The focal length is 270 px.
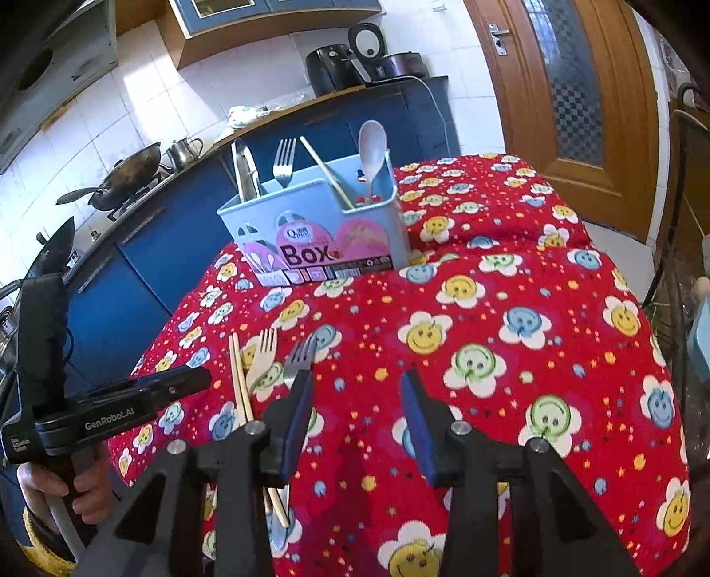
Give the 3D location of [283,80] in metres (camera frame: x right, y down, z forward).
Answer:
(-0.371, -1.178, 0.998)

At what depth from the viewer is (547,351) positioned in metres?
0.14

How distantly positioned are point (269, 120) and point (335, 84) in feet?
1.77

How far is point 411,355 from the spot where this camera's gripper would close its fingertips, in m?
0.07

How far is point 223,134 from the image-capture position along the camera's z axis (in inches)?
26.51

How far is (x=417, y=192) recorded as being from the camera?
0.37m

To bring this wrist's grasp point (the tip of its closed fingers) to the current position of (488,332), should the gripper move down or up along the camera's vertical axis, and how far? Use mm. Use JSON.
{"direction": "up", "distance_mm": 20}

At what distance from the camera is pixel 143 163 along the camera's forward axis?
0.57 metres

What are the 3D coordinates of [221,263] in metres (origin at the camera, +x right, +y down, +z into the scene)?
(-0.231, -0.077, 0.425)

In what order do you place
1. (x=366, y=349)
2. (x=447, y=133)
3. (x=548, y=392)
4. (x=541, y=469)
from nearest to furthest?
(x=541, y=469) → (x=548, y=392) → (x=366, y=349) → (x=447, y=133)

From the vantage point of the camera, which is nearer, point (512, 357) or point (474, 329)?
point (512, 357)

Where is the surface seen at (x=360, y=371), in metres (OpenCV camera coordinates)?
(0.003, 0.044, 0.189)

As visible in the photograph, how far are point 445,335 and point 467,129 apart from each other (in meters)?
1.54

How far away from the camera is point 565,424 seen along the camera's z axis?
0.355 ft

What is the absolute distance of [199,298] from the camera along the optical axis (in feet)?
1.24

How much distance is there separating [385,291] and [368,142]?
14.5cm

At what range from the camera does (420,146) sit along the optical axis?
1106 mm

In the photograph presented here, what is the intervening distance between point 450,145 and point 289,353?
1508 mm

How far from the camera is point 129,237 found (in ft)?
1.70

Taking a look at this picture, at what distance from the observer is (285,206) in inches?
9.24

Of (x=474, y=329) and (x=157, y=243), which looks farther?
(x=157, y=243)

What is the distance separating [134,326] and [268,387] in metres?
0.69

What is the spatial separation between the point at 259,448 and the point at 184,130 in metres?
1.34

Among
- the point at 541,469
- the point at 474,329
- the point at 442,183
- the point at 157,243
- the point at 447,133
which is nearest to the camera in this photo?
the point at 541,469

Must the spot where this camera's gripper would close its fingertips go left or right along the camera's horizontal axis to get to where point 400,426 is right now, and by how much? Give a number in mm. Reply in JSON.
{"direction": "right", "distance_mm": 25}

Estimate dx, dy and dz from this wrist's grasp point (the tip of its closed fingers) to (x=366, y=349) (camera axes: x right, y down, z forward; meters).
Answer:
(0.007, -0.006, 0.073)

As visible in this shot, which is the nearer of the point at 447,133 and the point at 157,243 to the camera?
the point at 157,243
